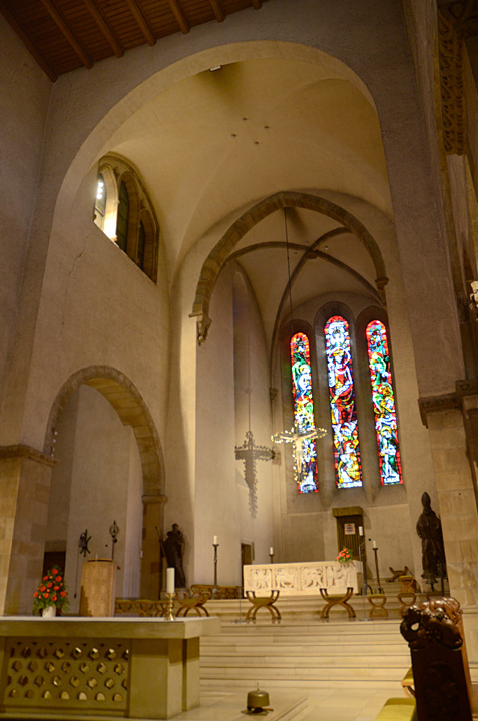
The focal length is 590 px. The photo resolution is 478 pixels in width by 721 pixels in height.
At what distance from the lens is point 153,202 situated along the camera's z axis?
1411 centimetres

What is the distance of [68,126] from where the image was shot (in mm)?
10786

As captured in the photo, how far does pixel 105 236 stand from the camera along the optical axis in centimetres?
1170

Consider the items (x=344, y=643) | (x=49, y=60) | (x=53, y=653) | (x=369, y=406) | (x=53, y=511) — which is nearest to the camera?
(x=53, y=653)

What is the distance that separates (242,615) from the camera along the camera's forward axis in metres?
10.7

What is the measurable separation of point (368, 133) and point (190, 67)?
3.85 m

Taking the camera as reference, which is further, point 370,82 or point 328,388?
point 328,388

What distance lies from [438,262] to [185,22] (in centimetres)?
666

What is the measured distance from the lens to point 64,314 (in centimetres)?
1011

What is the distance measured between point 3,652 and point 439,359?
18.6 feet

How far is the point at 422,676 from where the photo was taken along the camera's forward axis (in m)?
2.37

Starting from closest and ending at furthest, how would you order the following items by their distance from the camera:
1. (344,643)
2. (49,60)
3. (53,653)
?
(53,653) < (344,643) < (49,60)

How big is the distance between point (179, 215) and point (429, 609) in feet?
41.7

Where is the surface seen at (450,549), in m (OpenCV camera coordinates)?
(2.41, 2.15, 6.72)

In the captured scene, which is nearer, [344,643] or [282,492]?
[344,643]

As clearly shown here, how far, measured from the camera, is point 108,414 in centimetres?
1364

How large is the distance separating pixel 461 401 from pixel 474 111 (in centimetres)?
440

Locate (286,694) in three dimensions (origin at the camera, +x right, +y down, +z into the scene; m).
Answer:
(0.45, 3.17, 5.61)

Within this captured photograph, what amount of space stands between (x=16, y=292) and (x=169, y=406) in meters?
5.09

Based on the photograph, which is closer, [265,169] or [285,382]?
[265,169]

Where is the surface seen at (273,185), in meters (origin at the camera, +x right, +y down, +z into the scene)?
(0.85, -4.35, 14.72)

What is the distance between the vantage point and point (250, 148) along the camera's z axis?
1347 cm

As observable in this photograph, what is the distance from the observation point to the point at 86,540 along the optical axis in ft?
41.3
